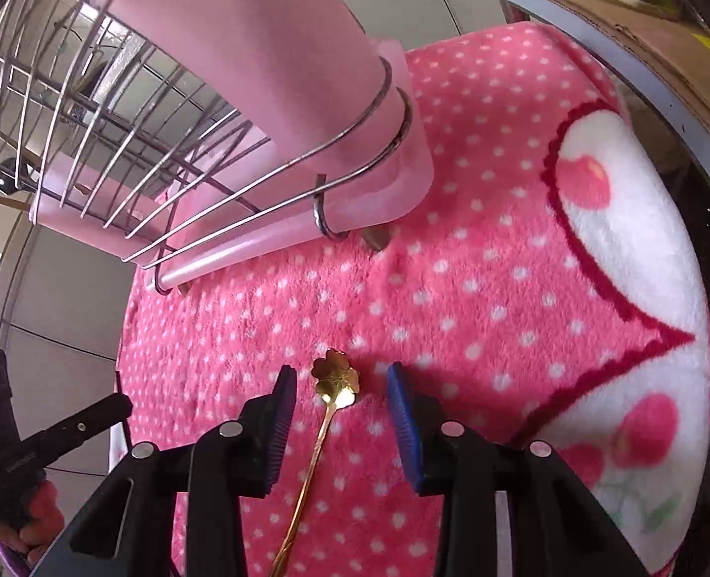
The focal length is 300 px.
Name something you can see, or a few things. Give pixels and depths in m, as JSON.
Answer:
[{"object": "blanket", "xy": [478, 284], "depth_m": 0.122}, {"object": "spoon", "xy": [335, 381], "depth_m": 0.133}]

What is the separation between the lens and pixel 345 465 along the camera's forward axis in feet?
0.403

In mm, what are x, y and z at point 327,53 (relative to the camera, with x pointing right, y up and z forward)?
(-8, 75, 75)

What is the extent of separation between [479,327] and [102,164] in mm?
1217

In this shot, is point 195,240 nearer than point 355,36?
No

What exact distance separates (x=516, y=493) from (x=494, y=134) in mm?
163

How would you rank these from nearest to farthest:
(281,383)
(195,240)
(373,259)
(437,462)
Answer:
(437,462) < (281,383) < (373,259) < (195,240)

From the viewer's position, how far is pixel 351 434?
0.126 m

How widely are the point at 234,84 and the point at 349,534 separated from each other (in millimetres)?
190

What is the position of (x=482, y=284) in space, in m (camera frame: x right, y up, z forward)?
(0.054, 0.002, 0.121)

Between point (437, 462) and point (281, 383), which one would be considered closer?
point (437, 462)

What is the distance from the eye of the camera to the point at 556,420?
0.085 m

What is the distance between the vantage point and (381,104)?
0.100 meters

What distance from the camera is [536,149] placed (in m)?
0.123

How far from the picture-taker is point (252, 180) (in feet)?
0.576

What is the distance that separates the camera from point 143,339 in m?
0.268

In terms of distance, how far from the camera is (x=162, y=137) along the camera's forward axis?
80.3 centimetres

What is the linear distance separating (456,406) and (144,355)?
29.8 cm
